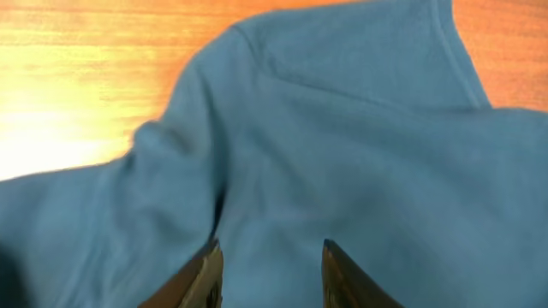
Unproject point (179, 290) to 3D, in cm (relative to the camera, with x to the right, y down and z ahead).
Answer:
(-2.1, 3.0, 6.1)

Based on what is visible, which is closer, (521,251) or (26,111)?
(26,111)

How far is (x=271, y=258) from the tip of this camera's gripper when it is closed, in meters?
0.102

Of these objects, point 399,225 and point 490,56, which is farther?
point 490,56

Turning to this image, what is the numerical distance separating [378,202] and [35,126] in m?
0.239

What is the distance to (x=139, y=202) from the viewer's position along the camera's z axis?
175 mm

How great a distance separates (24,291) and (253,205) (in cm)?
13.7

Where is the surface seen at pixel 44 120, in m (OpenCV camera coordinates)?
(-0.146, -0.022, 0.174)

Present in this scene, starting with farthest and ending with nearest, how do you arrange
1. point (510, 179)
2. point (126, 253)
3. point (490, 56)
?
point (490, 56) > point (510, 179) > point (126, 253)

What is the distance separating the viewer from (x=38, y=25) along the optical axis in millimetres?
186

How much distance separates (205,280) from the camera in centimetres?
7.1

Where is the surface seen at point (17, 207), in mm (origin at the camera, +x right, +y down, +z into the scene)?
(-150, 31, 161)

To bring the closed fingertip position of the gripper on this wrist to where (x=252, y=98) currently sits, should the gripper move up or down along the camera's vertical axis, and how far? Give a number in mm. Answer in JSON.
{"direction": "up", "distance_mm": 75}

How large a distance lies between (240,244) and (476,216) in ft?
0.627

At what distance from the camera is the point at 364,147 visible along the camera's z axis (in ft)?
0.716

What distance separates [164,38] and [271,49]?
0.079 metres

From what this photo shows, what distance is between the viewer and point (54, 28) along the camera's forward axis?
0.617ft

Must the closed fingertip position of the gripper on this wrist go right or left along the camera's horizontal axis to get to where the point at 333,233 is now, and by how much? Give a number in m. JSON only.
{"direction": "right", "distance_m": 0.044}

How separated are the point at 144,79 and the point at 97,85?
0.030m

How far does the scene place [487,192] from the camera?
231mm

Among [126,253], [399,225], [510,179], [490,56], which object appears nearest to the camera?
[126,253]

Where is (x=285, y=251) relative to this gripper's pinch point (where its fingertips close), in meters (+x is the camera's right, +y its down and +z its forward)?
(0.009, 0.034, 0.097)

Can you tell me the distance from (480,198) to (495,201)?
0.014 metres

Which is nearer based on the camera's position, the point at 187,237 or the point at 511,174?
the point at 187,237

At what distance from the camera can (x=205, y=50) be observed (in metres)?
0.204

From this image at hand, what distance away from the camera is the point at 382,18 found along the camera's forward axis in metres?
0.241

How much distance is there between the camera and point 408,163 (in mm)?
223
